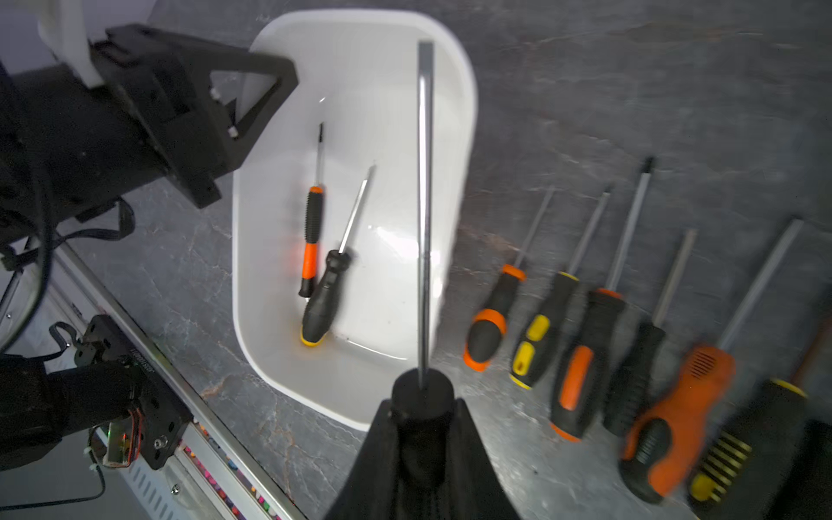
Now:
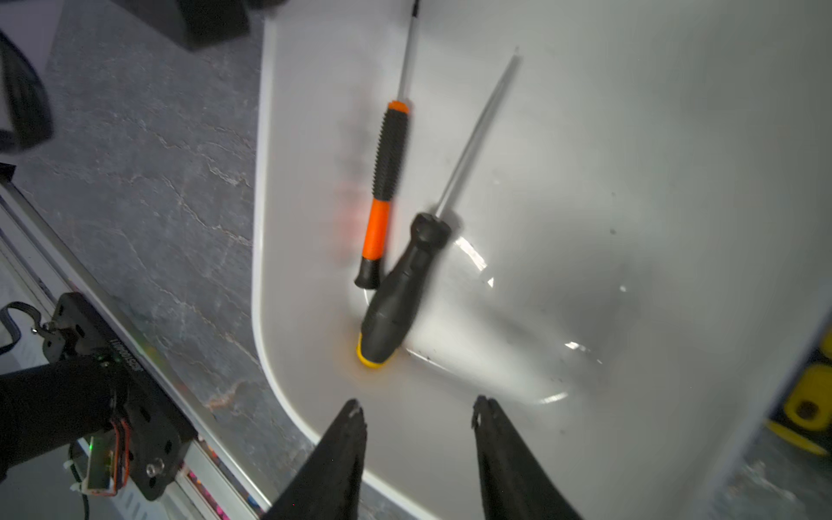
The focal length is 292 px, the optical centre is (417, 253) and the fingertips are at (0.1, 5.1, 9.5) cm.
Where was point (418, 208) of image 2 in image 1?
[331, 247]
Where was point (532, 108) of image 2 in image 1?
[386, 191]
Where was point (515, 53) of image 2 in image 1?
[373, 163]
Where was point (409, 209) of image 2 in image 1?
[327, 248]
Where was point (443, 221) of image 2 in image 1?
[345, 254]
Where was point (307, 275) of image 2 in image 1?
[268, 293]
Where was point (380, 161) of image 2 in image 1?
[308, 220]
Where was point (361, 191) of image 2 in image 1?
[298, 238]
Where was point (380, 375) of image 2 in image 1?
[316, 350]
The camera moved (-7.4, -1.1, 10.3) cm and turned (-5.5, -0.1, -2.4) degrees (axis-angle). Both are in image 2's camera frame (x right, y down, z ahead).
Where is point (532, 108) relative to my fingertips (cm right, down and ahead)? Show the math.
Match in image 1: (386, 191)
Lens distortion: small
Without the rotation = (386, 191) rotated by (5.5, 0.1, 2.4) degrees = (389, 160)
Parallax in x = 389 - 532 = -143 px
Pixels from centre = 389 - 417 = -28 px
Depth = (focal length * move right - pixels from centre * move ahead) / parallax = (292 * (-7.4) - (-28) * 10.3) / (-143) = (-2160.8 - (-288.4)) / (-143) = -1872.4 / (-143) = 13.1 cm
Right of the camera: about 5.2 cm
Down from the camera: about -6.1 cm
Offset = (right, down, depth) - fingertips = (5.2, -6.1, 13.1) - (0.1, 5.1, 9.5) = (5.1, -11.2, 3.6) cm
Between the fingers? no
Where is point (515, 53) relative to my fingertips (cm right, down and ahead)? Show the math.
Match in image 1: (373, 163)
Lens distortion: small
Without the rotation = (373, 163) rotated by (5.5, 0.1, 2.4) degrees = (377, 129)
Parallax in x = 377 - 515 = -138 px
Pixels from centre = 377 - 417 = -40 px
Depth = (focal length * move right - pixels from centre * move ahead) / parallax = (292 * (-7.4) - (-40) * 10.3) / (-138) = (-2160.8 - (-412)) / (-138) = -1748.8 / (-138) = 12.7 cm
Right of the camera: about 4.3 cm
Down from the camera: about -8.1 cm
Offset = (right, down, depth) - fingertips = (4.3, -8.1, 12.7) - (0.1, 5.1, 9.5) = (4.2, -13.2, 3.2) cm
Between the fingers? no
